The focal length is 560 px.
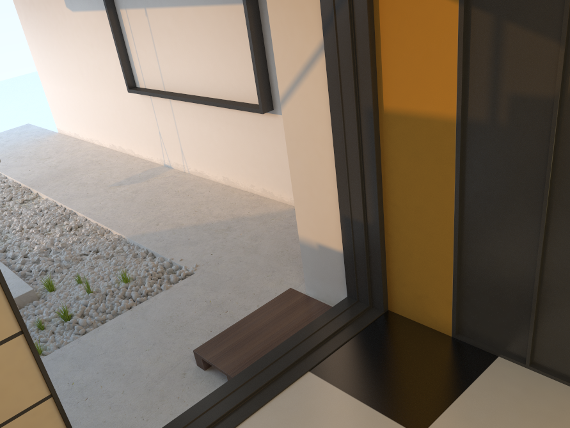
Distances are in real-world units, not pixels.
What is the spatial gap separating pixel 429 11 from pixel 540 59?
43 centimetres

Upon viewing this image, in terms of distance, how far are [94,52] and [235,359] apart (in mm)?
4300

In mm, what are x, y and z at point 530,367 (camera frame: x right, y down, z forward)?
(1031, 644, 2349)

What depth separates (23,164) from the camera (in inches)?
256

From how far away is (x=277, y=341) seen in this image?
2.79 meters

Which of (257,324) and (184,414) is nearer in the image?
(184,414)

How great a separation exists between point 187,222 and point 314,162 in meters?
1.89

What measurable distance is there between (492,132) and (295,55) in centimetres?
98

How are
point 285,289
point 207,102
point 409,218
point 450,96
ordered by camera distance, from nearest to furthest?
point 450,96 < point 409,218 < point 285,289 < point 207,102

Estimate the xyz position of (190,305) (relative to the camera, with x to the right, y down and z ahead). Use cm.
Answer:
(-57, 55, 338)

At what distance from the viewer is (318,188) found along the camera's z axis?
2.89 meters

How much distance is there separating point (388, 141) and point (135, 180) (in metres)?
3.59

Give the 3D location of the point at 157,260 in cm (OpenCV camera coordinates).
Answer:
(-91, 34, 402)

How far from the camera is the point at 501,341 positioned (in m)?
2.44

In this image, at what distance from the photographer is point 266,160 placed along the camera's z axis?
449 cm

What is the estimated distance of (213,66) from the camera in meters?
4.49

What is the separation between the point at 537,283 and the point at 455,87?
31.6 inches

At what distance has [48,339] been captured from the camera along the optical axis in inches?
129

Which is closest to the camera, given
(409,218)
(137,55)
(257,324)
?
(409,218)

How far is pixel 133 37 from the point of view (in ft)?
17.0

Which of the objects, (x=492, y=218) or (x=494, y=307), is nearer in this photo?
(x=492, y=218)

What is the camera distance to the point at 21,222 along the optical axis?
4968 millimetres
